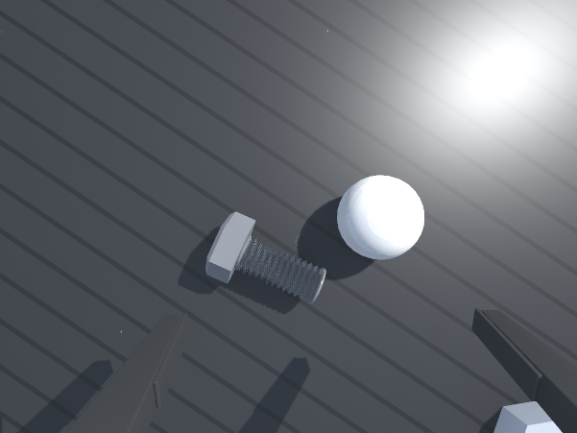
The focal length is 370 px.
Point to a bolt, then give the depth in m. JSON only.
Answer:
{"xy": [260, 260], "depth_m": 0.184}

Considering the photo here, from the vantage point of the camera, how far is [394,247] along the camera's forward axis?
0.565 feet

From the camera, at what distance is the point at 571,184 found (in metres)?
0.215

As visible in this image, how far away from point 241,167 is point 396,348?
135 mm

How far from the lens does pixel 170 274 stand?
0.671ft

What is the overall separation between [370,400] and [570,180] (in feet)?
0.561

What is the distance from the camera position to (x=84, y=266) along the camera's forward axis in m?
0.203

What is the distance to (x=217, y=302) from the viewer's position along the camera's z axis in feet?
0.672

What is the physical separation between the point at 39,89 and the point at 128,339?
0.491 ft

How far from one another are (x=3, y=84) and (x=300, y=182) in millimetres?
178

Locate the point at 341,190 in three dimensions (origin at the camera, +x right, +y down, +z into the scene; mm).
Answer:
(30, -15, 210)

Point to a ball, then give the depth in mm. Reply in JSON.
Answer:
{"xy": [380, 217], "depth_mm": 167}

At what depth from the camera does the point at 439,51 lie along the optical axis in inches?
8.47

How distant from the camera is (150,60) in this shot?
0.685ft

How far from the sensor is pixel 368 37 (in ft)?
0.702

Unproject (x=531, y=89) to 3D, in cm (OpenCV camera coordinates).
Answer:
(14.2, -7.4, 21.6)
